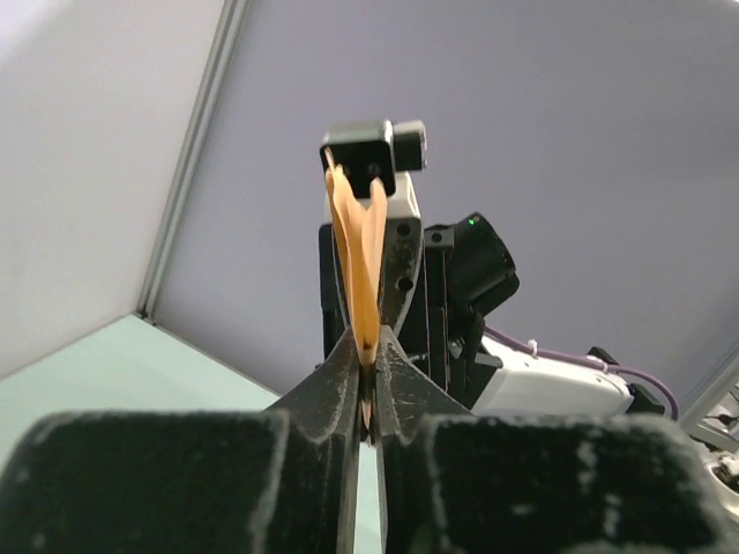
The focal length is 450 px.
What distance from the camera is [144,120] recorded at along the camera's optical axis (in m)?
0.72

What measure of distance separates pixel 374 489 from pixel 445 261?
661 mm

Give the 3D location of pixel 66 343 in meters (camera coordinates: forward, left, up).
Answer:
(0.794, 0.546, -0.112)

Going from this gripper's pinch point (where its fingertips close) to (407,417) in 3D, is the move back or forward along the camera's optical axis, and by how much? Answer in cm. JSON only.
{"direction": "back", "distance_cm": 7.3}

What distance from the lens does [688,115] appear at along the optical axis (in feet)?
2.26

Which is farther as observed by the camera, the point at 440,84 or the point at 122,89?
the point at 440,84

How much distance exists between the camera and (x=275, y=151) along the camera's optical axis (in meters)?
0.84

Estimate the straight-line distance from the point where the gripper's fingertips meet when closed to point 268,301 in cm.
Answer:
81.8

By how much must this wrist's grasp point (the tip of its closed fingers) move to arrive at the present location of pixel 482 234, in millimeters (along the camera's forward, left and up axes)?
(180, -81, 51)

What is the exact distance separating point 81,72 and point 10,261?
269 mm

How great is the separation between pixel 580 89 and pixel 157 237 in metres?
0.83

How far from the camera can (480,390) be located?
0.37 m

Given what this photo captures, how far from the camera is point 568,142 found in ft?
2.41

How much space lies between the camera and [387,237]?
0.25 m

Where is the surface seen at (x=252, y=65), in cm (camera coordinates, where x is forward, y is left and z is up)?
(80.4, 21.7, 38.6)

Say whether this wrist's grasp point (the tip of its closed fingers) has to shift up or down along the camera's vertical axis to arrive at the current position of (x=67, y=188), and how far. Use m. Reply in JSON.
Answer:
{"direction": "up", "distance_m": 0.149}

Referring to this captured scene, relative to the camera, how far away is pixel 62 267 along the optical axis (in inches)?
27.57

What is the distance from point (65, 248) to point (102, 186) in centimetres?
11.1

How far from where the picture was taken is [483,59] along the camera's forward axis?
725 mm

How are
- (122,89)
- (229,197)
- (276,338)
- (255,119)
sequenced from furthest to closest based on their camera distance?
(276,338) > (229,197) > (255,119) > (122,89)

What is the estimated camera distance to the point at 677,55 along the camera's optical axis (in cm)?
67.1

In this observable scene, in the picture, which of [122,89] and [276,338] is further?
[276,338]

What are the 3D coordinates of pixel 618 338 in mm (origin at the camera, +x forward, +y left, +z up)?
(811, -443, -106)

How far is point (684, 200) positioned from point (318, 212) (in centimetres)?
62.4

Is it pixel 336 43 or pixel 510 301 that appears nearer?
pixel 336 43

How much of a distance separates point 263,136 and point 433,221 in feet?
1.16

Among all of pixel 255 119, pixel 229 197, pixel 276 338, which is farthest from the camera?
pixel 276 338
